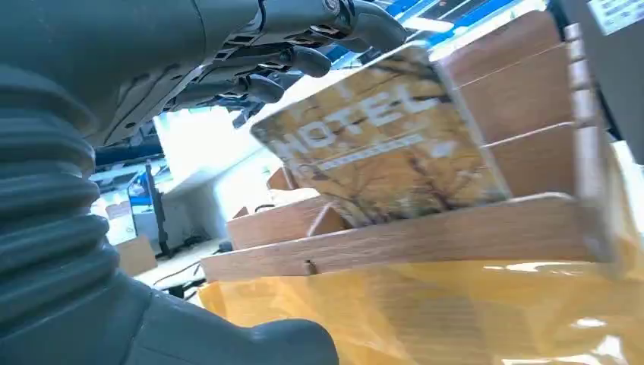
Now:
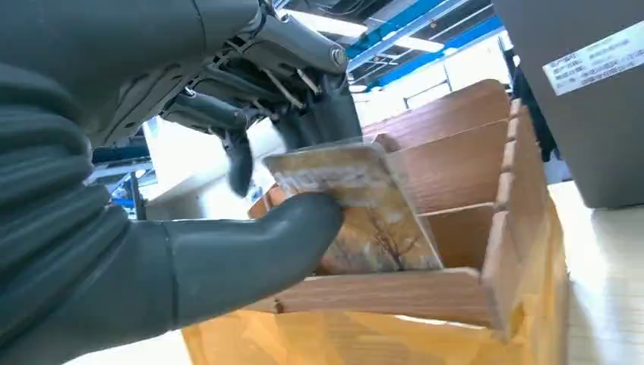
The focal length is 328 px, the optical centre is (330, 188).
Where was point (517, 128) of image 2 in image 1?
[582, 48]
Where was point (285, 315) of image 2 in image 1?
[320, 276]
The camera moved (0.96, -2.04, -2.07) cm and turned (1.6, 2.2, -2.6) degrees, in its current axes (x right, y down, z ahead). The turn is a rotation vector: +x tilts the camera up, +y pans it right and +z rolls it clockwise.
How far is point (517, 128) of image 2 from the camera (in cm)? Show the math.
Match in image 1: (582, 48)
Lens distortion: small
Corrected for the turn = (582, 48) rotated by (-1.6, -2.2, 2.6) degrees = (566, 73)
Shift in y = 73 − 128 = -55 px
Pixels from centre = 73 − 188 = -115 px
Depth = (focal length × move down − pixels from centre × move ahead) / shift = (328 × (-2.04) − (-115) × (-2.07)) / (-55) = (-669.12 − 238.05) / (-55) = -907.17 / (-55) = 16.5 cm
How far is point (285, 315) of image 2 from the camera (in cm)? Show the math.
Match in image 1: (320, 276)
Lens distortion: small
Corrected for the turn = (320, 276) rotated by (-1.6, -2.2, 2.6) degrees = (303, 285)
Shift in y = 285 − 315 = -30 px
Pixels from centre = 285 − 188 = 97 px
Depth = (focal length × move down − pixels from centre × move ahead) / shift = (328 × (-2.04) − 97 × (-2.07)) / (-30) = (-669.12 − (-200.79)) / (-30) = -468.33 / (-30) = 15.6 cm
